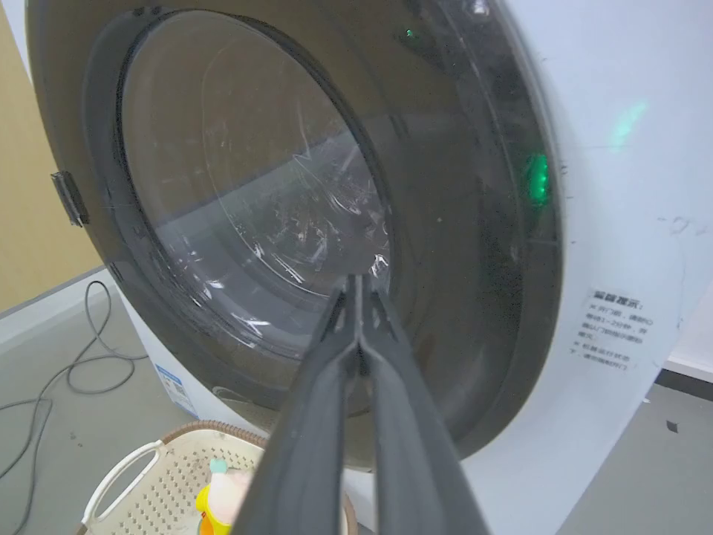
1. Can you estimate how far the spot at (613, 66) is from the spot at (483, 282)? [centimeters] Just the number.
11.5
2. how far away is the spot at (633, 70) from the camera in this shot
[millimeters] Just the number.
154
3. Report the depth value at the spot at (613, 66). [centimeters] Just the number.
15.7
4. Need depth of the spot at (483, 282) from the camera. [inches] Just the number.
7.8
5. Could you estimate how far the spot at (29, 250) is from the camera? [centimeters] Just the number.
89.5
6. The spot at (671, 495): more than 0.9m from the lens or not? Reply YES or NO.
NO
